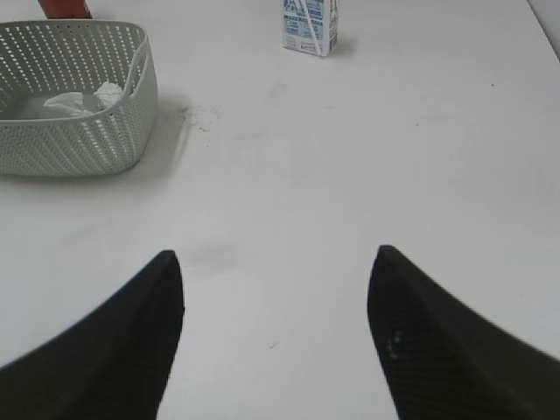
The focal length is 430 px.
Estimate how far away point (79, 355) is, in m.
0.071
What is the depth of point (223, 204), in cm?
42.2
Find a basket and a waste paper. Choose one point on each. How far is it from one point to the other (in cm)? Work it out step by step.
Basket: at (80, 143), depth ≈ 39.1 cm
Waste paper: at (108, 93), depth ≈ 50.5 cm
Gap across the image ≈ 7.5 cm
Depth gap = 50.5 − 39.1 = 11.4 cm
Straight-line distance = √(gap across the image² + depth gap²) = √(7.5² + 11.4²) = 13.6 cm
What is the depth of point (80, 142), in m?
0.388
